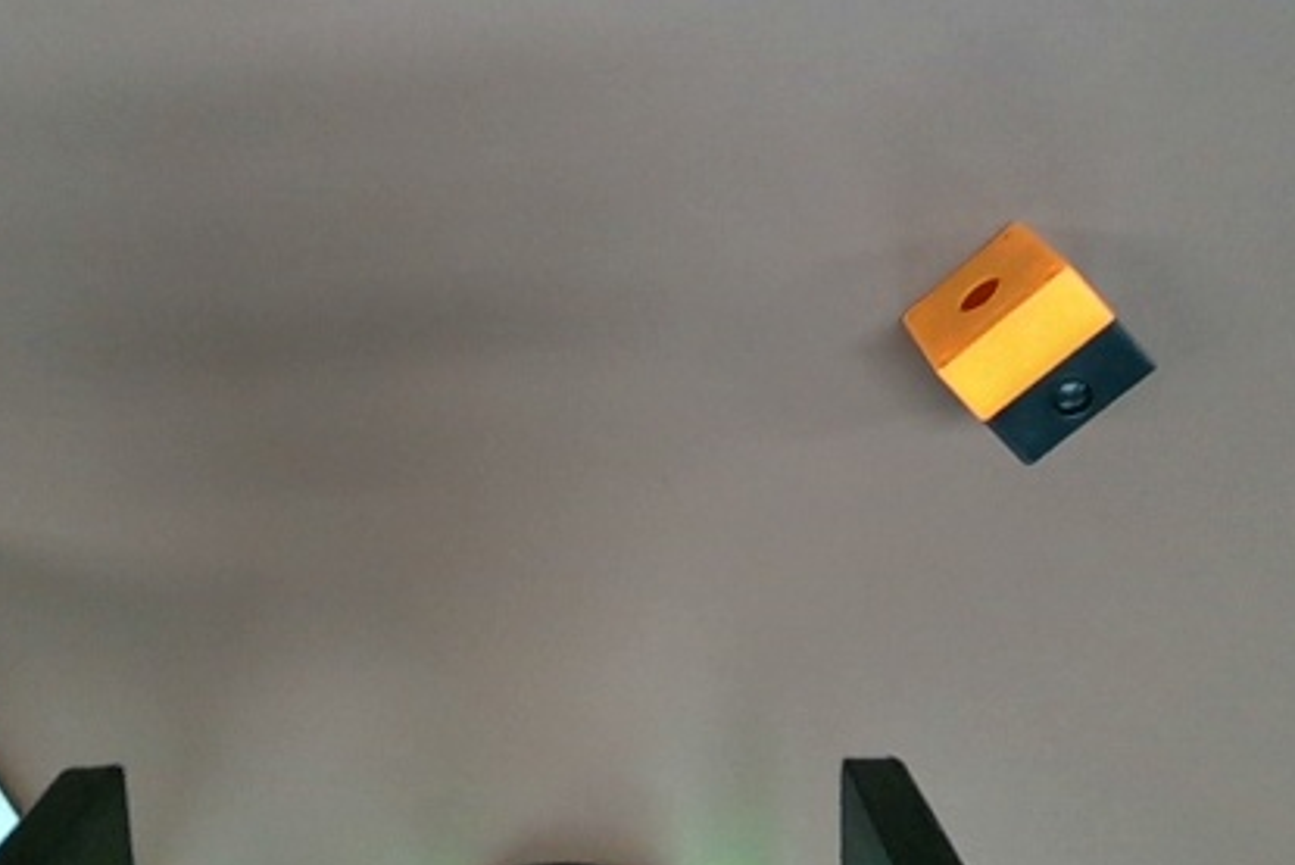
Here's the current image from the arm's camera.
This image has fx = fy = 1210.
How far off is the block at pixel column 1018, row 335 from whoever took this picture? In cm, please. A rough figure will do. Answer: Maybe 52 cm.
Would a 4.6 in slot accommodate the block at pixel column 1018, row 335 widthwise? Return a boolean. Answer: True
